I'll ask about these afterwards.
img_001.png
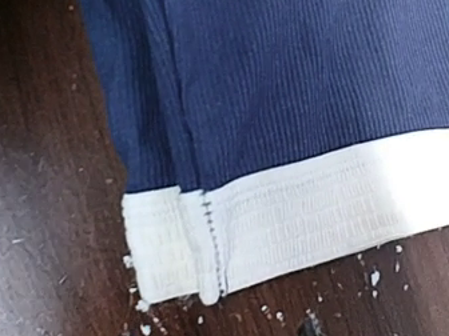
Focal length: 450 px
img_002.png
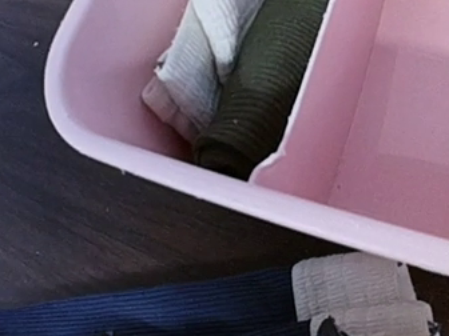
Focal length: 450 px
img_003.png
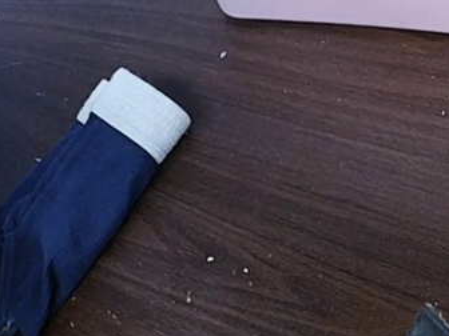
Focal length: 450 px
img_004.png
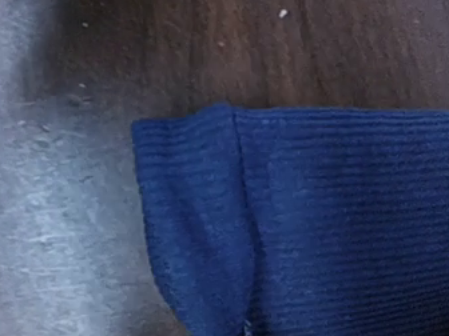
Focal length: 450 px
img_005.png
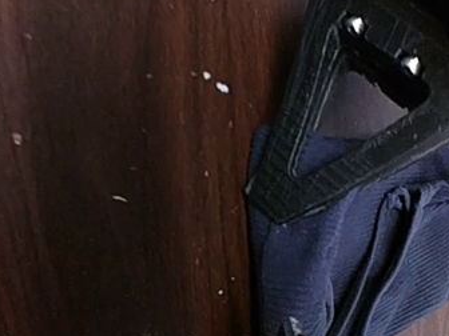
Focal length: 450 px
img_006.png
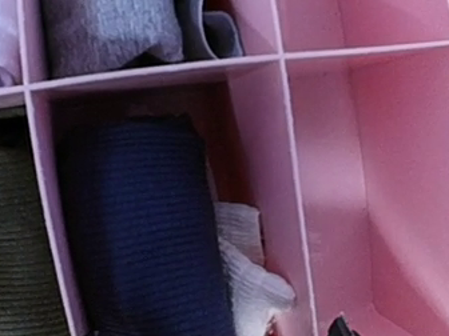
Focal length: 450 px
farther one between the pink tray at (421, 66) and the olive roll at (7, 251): the pink tray
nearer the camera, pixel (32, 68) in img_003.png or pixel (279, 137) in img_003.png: pixel (279, 137) in img_003.png
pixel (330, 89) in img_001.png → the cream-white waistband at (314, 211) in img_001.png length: 4 centimeters
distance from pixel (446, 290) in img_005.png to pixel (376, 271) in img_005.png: 5 centimeters
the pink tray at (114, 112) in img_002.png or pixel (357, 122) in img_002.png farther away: pixel (357, 122) in img_002.png
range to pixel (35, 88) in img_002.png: 23 centimeters
